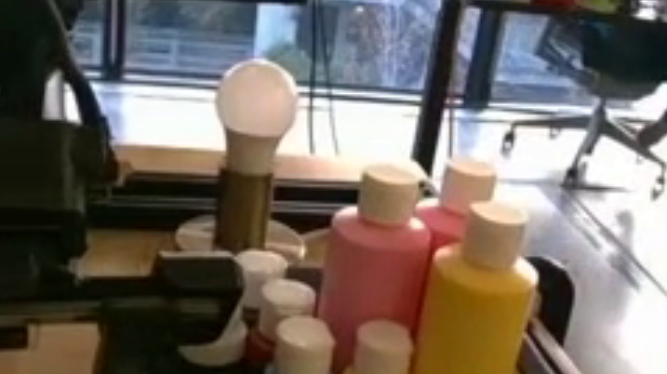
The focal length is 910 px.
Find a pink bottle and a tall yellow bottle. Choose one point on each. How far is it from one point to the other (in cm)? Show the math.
Pink bottle: at (378, 241), depth ≈ 42.9 cm
Tall yellow bottle: at (484, 280), depth ≈ 40.9 cm
Difference across the image ≈ 5.1 cm
Depth difference = 42.9 − 40.9 = 2.0 cm
Straight-line distance = √(difference across the image² + depth difference²) = √(5.1² + 2.0²) = 5.5 cm
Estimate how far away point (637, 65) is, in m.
2.79
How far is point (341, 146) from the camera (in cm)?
326.5
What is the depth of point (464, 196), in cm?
45.3
